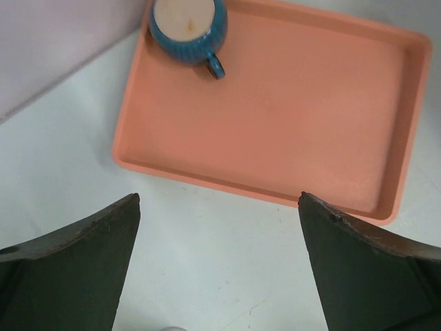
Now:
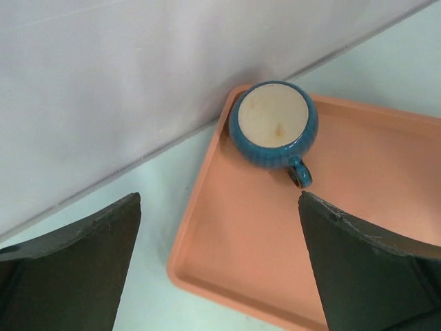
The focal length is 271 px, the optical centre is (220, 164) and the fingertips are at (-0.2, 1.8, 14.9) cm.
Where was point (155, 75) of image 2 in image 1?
out of view
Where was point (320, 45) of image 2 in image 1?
out of view
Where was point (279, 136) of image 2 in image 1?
[191, 30]
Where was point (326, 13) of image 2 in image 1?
out of view
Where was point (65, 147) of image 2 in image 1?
out of view
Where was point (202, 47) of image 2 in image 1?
out of view
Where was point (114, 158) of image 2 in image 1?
[48, 69]
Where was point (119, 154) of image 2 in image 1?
[51, 65]
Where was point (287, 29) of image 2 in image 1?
out of view
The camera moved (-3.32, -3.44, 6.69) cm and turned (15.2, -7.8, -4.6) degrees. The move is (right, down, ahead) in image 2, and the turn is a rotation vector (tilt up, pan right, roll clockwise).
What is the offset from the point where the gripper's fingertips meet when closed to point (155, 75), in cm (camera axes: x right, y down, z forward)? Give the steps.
Same point in image 1: out of view, so can't triangulate
Depth by eye ≈ 23.0 cm
Right of the camera = (x - centre x) × depth / focal length = (155 - 220) × 23.0 / 271 = -5.5 cm
Down from the camera = (y - centre y) × depth / focal length = (75 - 164) × 23.0 / 271 = -7.6 cm
From the fingertips = (right, down, depth) - fingertips = (-5.5, -7.6, 23.0) - (-0.2, 1.8, 14.9) = (-5.3, -9.4, 8.1) cm
Would closing now pinch that exact spot? no
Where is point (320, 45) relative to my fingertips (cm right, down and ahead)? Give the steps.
Same point in image 1: out of view, so can't triangulate
Depth by eye ≈ 30.8 cm
Right of the camera ≈ 11.5 cm
Down from the camera ≈ -13.6 cm
From the fingertips = (right, down, depth) - fingertips = (11.5, -13.6, 30.8) - (-0.2, 1.8, 14.9) = (11.7, -15.4, 15.9) cm
Would closing now pinch that exact spot? no
